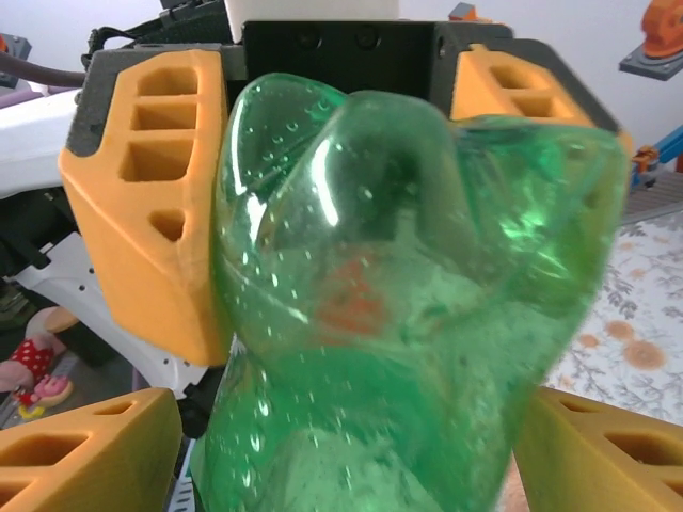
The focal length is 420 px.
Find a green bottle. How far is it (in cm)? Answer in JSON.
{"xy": [409, 256], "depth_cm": 4.9}
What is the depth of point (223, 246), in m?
0.056
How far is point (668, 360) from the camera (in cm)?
46.0
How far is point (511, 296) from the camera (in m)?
0.053
